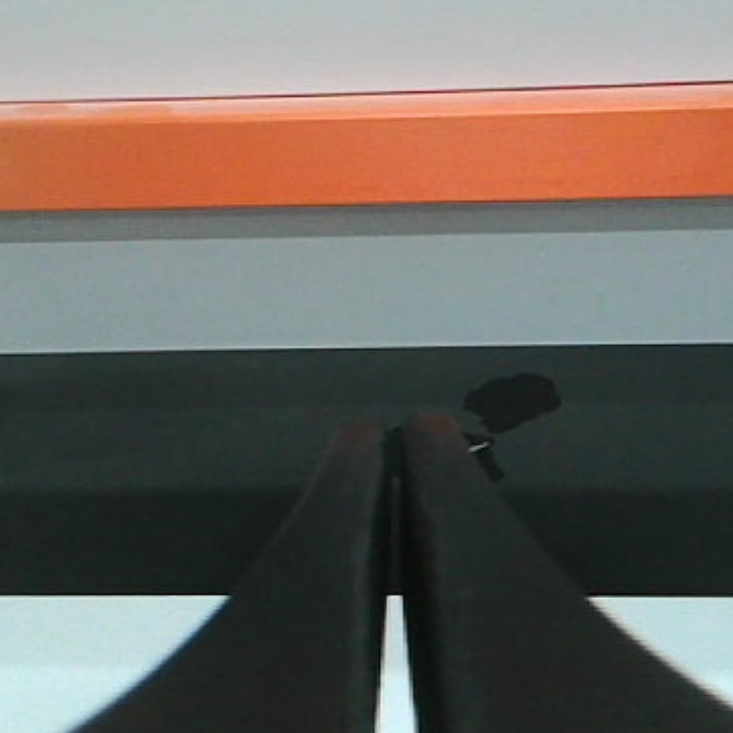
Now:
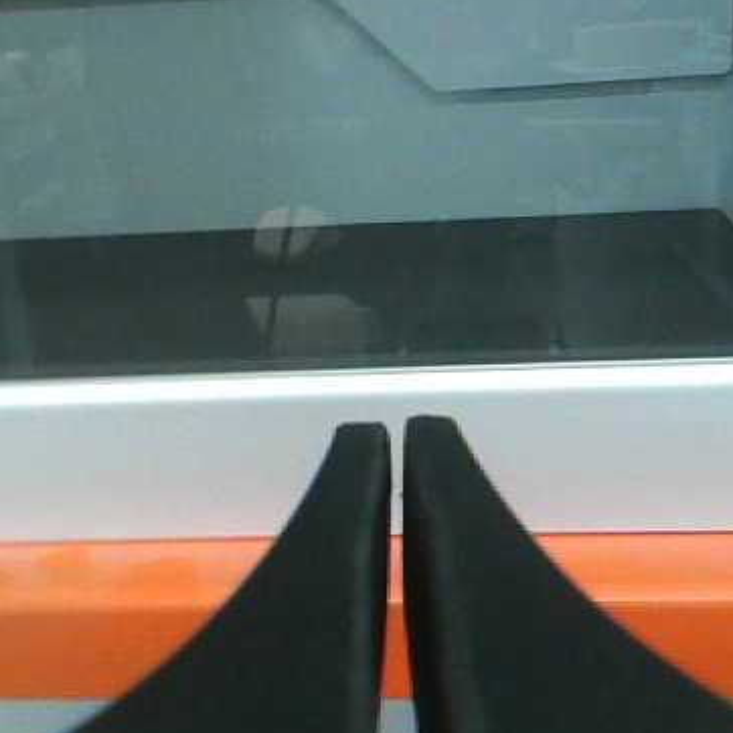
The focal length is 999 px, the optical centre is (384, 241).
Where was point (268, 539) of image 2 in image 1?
[242, 98]
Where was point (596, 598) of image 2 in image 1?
[547, 107]
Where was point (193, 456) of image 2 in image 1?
[171, 13]
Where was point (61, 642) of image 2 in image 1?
[40, 164]
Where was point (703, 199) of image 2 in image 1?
hidden
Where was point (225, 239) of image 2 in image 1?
hidden
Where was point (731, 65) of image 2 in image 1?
out of view
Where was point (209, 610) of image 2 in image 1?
[182, 129]
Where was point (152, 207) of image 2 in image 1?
hidden
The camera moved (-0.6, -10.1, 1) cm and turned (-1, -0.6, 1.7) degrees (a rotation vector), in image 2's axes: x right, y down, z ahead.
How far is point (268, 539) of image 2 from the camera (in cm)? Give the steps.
In image 1: (242, 98)
Lens distortion: small
Corrected for the turn = (242, 98) rotated by (1, 0.6, -1.7) degrees = (248, 85)
Disparity in y = 85 - 539 = -454 px
Pixels from centre = 85 - 241 = -156 px
Depth = (focal length * move down - pixels from centre * move ahead) / disparity = (999 * (-10.1) - (-156) * 1) / (-454) = (-10089.9 - (-156)) / (-454) = -9933.9 / (-454) = 21.9 cm
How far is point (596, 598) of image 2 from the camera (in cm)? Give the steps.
In image 1: (547, 107)
Lens distortion: small
Corrected for the turn = (547, 107) rotated by (1, 0.6, -1.7) degrees = (554, 84)
Disparity in y = 84 - 598 = -514 px
Pixels from centre = 84 - 241 = -157 px
Depth = (focal length * move down - pixels from centre * move ahead) / disparity = (999 * (-10.1) - (-157) * 1) / (-514) = (-10089.9 - (-157)) / (-514) = -9932.9 / (-514) = 19.3 cm
